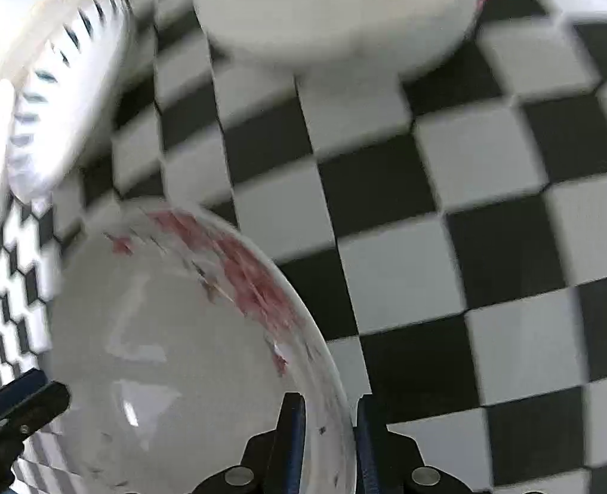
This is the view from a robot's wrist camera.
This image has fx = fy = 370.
Operator: How far is pixel (383,191) away from pixel (508,37)? Report lengths in inches.
Robot: 3.7 inches
Operator: Need depth of pixel (244,134) from the camera. Report lengths in inches.
Robot: 6.6 inches
Operator: Give the depth of pixel (368,125) relative to the camera. Report lengths in inches.
Robot: 5.7 inches
Operator: What depth would a depth sensor at the camera report for pixel (461,267)? Report lengths in inches.
Robot: 5.0 inches
Operator: Estimate the distance between the camera and pixel (395,106). Report lengths in inches.
Robot: 5.5 inches
Operator: How far away does pixel (554,372) sit from the point where this was shot? Report lengths in inches.
Robot: 4.2 inches
Operator: I'd like the distance from the camera to pixel (383,191). Report lengths in inches.
Robot: 5.5 inches
Operator: What depth does the camera see pixel (508,37) at? Report lengths in inches.
Robot: 4.8 inches
